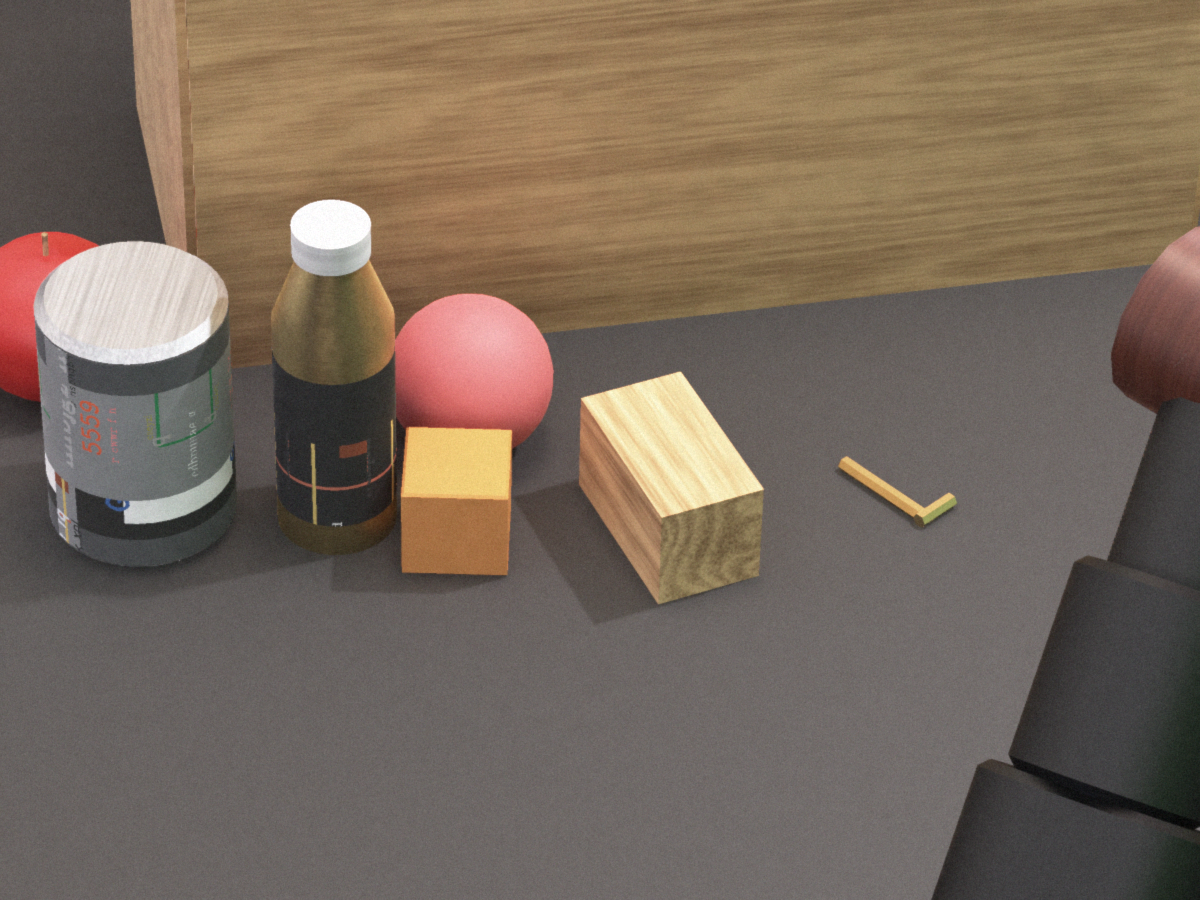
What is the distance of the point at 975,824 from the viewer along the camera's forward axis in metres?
1.315

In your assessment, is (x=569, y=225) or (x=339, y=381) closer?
(x=339, y=381)

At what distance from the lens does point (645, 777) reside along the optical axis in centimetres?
169.9

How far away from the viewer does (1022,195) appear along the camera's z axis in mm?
1902

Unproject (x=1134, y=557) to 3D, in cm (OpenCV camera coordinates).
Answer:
(15.4, 3.1, 131.0)

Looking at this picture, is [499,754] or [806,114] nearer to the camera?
[499,754]

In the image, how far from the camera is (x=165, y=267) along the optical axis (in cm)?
174.9

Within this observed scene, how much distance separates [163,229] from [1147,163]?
1.370ft

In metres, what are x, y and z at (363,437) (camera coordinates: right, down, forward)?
(-0.091, -0.005, 1.755)

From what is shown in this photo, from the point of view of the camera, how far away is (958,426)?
1.857 meters

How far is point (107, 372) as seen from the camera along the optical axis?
5.623ft

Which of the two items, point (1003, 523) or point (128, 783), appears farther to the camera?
point (1003, 523)

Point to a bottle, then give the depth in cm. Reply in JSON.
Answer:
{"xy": [334, 387], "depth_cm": 173.4}

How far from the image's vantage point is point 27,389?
6.006 feet

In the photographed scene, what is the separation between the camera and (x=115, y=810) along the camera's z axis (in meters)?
1.681

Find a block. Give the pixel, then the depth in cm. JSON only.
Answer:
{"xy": [670, 487], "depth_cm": 175.6}

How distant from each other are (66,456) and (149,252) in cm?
8.5

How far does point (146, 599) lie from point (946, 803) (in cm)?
32.2

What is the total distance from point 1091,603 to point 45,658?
562mm
